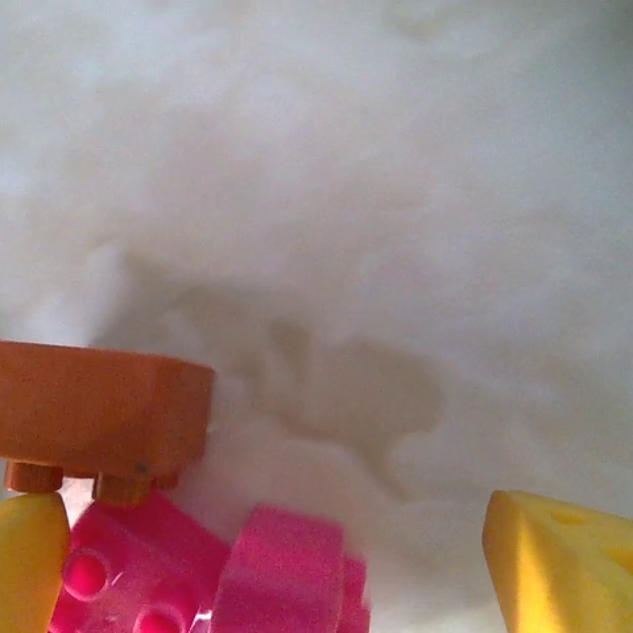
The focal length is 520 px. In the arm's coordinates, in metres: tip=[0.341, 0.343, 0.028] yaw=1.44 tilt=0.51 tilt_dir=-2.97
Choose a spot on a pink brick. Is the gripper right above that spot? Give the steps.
Pink brick: pixel (144, 567)
Going straight down, the gripper lands at: (290, 490)
Offset right in the image: about -0.024 m
Offset up in the image: about -0.008 m
Image right, in the arm's axes = (cos(yaw), sin(yaw)) = (cos(1.44), sin(1.44)) = (0.130, 0.991)
Image up, in the arm's axes = (-sin(yaw), cos(yaw)) = (-0.991, 0.130)
Move = offset right * image right + offset up * image up = -0.024 * (0.130, 0.991) + (-0.008) * (-0.991, 0.130) = (0.005, -0.025) m
Goal = tip + move = (0.341, 0.343) + (0.005, -0.025) = (0.346, 0.318) m
Length of the move = sqrt(0.005^2 + (-0.025)^2) = 0.025 m
Lined up (within 0.02 m)? 0.025 >= 0.02, so no
